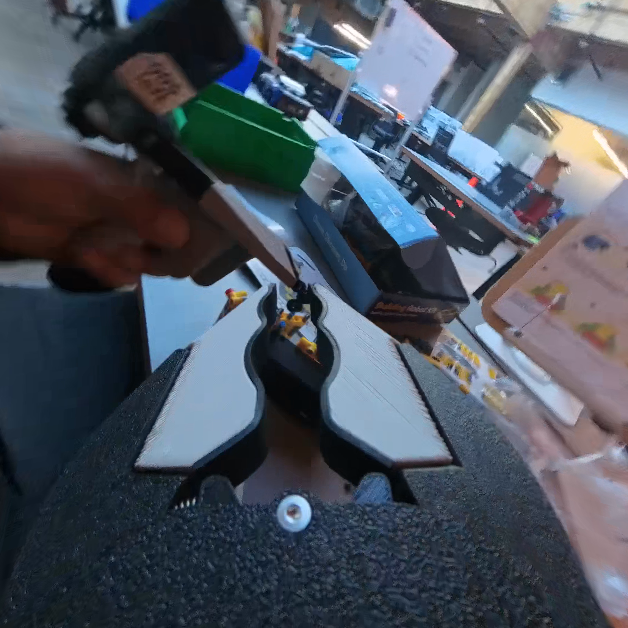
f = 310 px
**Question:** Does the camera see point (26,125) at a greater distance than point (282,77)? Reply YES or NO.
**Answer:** YES

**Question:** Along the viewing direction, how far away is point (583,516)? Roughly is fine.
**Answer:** 34 cm

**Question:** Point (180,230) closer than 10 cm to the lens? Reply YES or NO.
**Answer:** NO

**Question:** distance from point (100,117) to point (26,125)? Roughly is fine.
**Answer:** 222 cm

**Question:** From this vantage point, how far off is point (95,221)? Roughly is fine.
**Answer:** 17 cm

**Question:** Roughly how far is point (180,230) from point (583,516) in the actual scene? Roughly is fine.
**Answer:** 48 cm

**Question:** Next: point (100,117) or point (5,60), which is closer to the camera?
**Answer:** Point (100,117)

